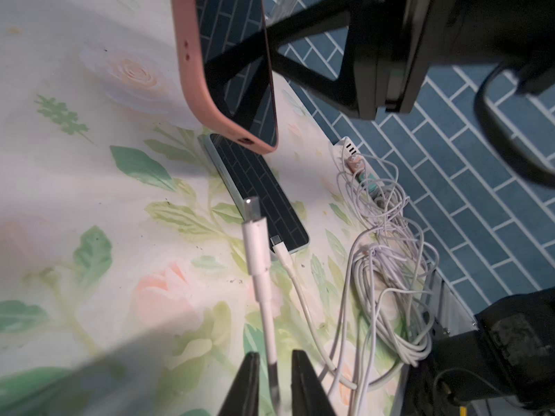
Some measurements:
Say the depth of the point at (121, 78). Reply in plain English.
The z-distance from the camera to the point at (121, 78) is 22.6 cm.
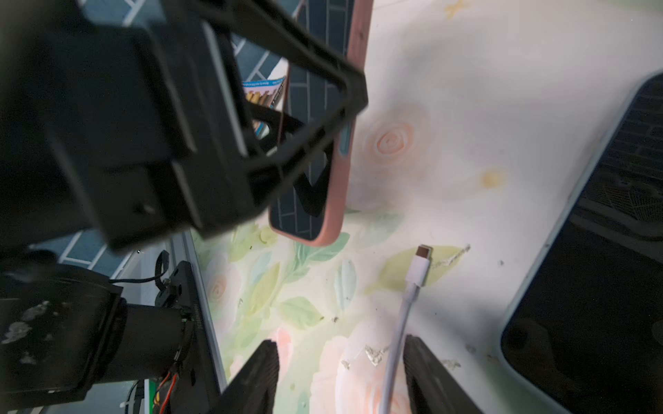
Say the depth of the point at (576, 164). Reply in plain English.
The z-distance from the camera to the point at (576, 164) is 12.0 cm.
